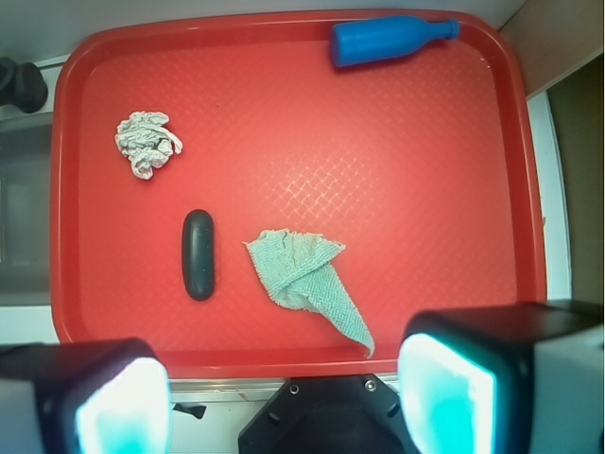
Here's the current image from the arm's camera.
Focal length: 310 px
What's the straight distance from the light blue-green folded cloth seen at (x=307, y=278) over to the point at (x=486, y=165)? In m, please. Straight line: 0.202 m.
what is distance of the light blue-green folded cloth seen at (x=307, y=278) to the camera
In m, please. Approximately 0.270 m.
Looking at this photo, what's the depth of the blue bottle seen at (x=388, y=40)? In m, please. It's 0.275 m away.
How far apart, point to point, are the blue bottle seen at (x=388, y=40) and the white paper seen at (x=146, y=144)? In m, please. About 0.241 m apart.
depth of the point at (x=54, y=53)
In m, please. It's 0.303 m away.
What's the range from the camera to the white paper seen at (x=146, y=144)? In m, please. It's about 0.285 m away.
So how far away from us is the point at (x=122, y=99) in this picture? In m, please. Its depth is about 0.297 m.
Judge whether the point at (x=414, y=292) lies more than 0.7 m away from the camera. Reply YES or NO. NO
